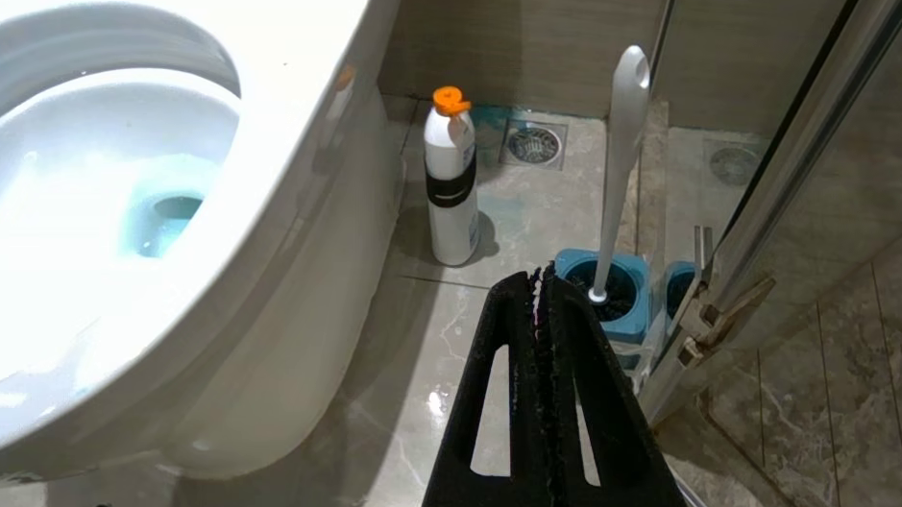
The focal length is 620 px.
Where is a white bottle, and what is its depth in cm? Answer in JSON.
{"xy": [451, 147], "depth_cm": 69.8}
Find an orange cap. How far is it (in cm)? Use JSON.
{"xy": [451, 106], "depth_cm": 65.5}
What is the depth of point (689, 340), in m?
0.51
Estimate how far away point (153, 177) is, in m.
0.63
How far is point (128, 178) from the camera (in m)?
0.63
